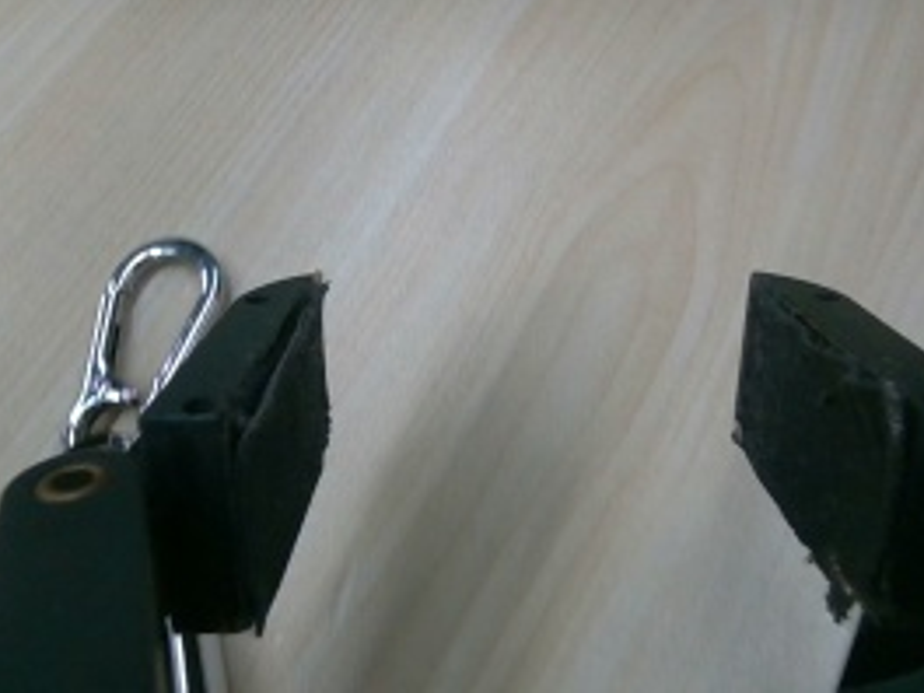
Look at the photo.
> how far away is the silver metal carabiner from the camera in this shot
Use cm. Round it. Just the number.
14
